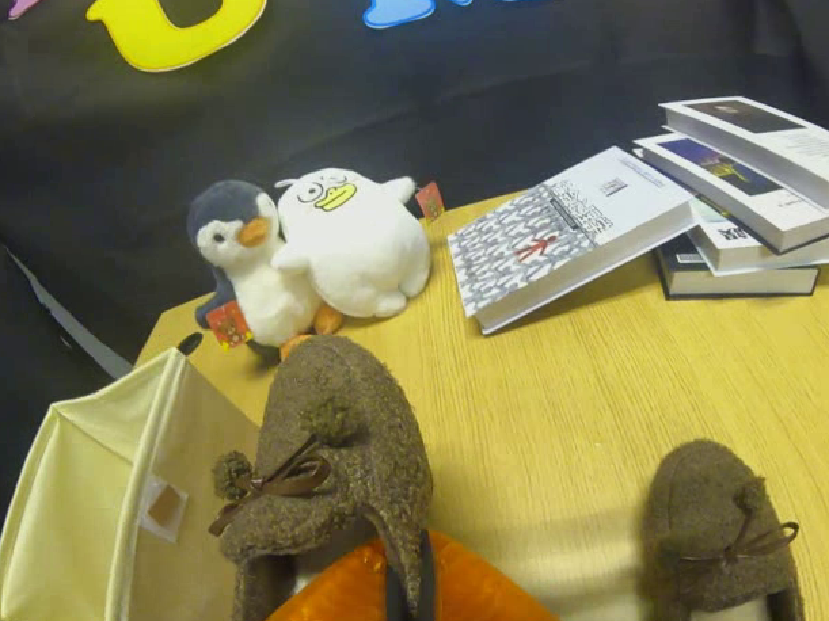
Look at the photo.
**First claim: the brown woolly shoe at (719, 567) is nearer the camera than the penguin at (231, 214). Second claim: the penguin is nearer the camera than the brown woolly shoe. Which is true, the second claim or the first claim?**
the first claim

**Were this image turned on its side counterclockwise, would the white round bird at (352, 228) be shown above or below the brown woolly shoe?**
below

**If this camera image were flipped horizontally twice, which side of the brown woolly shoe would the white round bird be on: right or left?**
left

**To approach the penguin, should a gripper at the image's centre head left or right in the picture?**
left

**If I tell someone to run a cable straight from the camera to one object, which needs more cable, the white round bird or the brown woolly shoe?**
the white round bird

